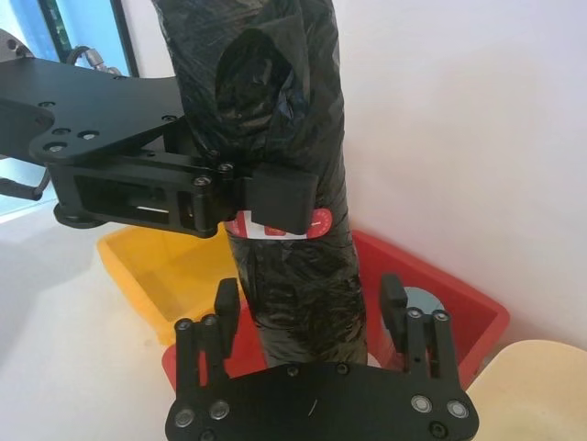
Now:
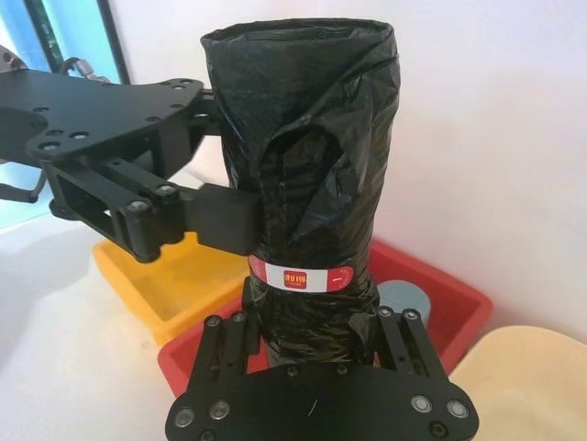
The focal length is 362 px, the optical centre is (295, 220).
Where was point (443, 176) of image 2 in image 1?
[463, 181]
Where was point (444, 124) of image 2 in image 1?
[467, 126]
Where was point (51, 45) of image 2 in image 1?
[59, 31]
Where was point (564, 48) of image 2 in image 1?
out of view
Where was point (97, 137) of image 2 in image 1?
[109, 137]
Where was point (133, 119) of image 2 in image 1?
[145, 115]
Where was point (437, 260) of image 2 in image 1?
[452, 266]
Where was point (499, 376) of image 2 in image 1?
[514, 390]
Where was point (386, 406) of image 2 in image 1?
on the gripper
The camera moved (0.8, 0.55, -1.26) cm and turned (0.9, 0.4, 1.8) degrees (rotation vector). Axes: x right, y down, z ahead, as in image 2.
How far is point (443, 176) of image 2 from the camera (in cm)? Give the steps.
In image 1: (463, 181)
Lens distortion: small
Corrected for the turn = (463, 181) rotated by (-0.9, -0.4, -1.8) degrees = (458, 182)
Shift in x = 458 - 443 = 15 px
Pixels from centre = 458 - 295 = 163 px
Depth = (focal length * move right - pixels from centre * move ahead) / shift = (362 * 0.8 - 163 * (-1.26)) / 15 = (289.6 - (-205.38)) / 15 = 494.98 / 15 = 33.0 cm
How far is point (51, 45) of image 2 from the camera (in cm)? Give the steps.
In image 1: (59, 31)
Lens distortion: small
Corrected for the turn = (59, 31) rotated by (-0.9, -0.4, -1.8) degrees = (52, 45)
Shift in x = 52 - 51 = 1 px, too small to triangulate
Depth ≈ 132.5 cm
